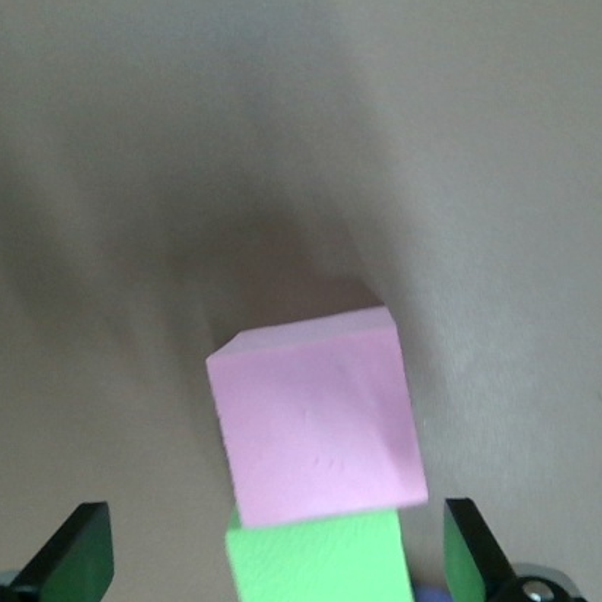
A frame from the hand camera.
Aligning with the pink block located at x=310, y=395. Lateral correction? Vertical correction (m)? 0.01 m right, 0.03 m up.
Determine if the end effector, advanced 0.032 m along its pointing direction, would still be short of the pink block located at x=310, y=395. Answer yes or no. No.
